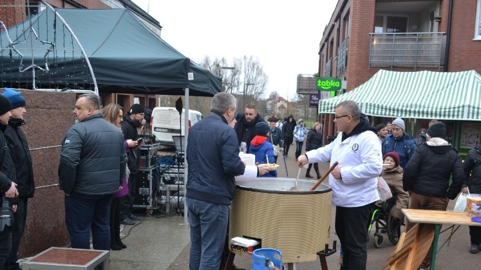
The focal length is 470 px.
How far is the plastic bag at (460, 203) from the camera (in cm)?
643.4
